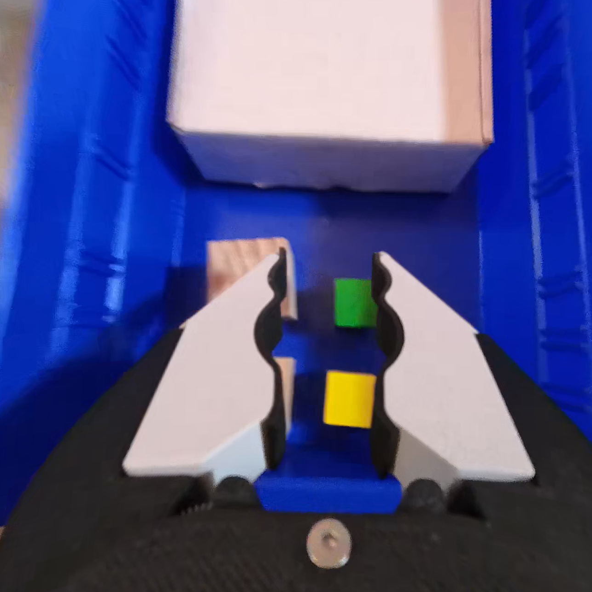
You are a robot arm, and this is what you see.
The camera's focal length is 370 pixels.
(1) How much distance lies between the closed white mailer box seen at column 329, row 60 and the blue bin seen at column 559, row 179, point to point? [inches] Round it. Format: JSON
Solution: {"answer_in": 5}
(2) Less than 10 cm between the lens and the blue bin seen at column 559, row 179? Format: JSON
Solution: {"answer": false}
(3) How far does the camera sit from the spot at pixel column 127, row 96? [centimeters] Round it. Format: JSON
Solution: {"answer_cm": 18}
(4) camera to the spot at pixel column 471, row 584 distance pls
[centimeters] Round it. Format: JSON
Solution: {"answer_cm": 5}
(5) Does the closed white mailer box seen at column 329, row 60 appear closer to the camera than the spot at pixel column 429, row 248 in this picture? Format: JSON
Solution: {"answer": true}
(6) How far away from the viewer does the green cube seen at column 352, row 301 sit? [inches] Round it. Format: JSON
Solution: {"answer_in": 8}
